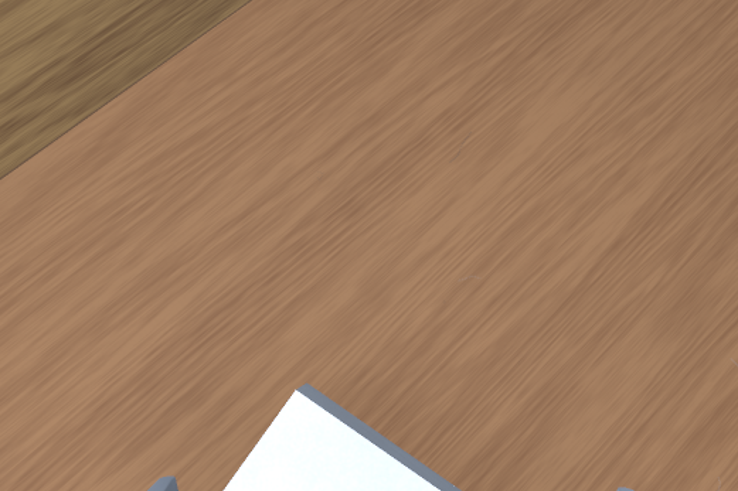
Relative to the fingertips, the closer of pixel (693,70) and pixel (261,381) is pixel (261,381).
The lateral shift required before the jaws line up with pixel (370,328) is 0.8 cm to the left.
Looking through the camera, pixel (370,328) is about 14.3 cm away.
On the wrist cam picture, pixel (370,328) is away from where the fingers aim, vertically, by 2.5 cm up.
